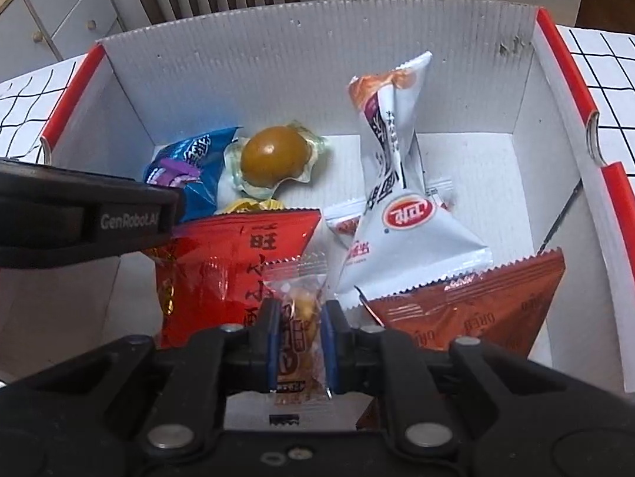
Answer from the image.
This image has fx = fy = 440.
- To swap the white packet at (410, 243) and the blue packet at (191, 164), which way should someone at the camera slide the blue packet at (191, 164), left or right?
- Right.
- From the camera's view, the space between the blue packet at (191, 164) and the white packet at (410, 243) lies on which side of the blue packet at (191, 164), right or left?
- Right.
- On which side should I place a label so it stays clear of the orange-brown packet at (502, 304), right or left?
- Left.
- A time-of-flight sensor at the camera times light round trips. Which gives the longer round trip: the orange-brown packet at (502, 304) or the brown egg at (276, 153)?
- The brown egg.
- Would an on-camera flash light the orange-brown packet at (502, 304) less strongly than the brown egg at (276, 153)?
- No.
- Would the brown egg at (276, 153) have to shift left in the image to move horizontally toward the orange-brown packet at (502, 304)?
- No.
